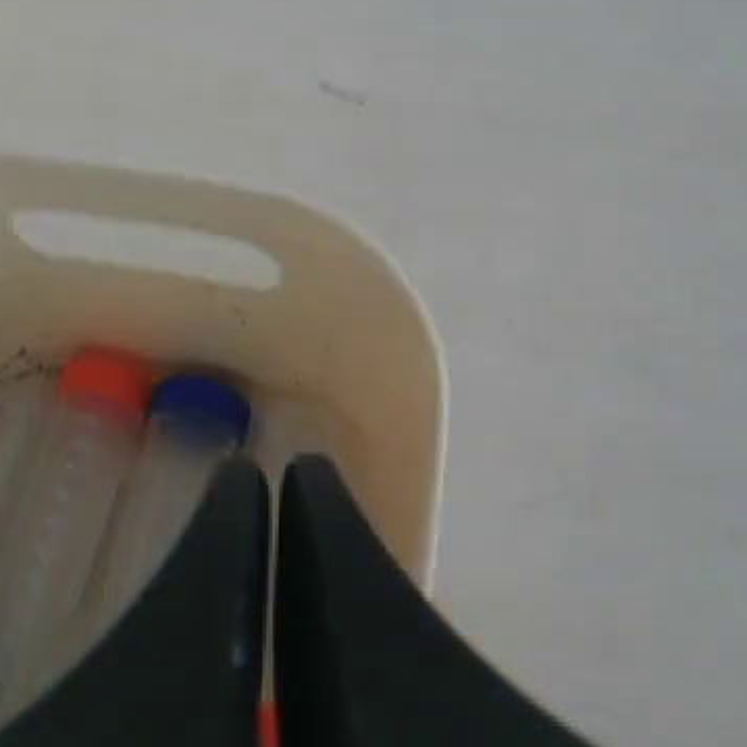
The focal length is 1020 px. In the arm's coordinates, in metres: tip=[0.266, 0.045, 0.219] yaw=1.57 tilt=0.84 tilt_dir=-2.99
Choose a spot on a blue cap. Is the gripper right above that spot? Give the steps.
Blue cap: pixel (196, 406)
Spot straight below the gripper: (386, 688)
Error right in the image ≈ -0.059 m
Error up in the image ≈ 0.085 m
Image right, in the arm's axes = (cos(yaw), sin(yaw)) = (cos(1.57), sin(1.57)) = (0.001, 1.000)
Image up, in the arm's axes = (-sin(yaw), cos(yaw)) = (-1.000, 0.001)
Move = error right * image right + error up * image up = -0.059 * (0.001, 1.000) + 0.085 * (-1.000, 0.001) = (-0.085, -0.059) m
Goal = tip + move = (0.266, 0.045) + (-0.085, -0.059) = (0.181, -0.014) m
Length of the move = sqrt((-0.085)^2 + (-0.059)^2) = 0.103 m
Lined up (within 0.02 m)? 0.103 >= 0.02, so no
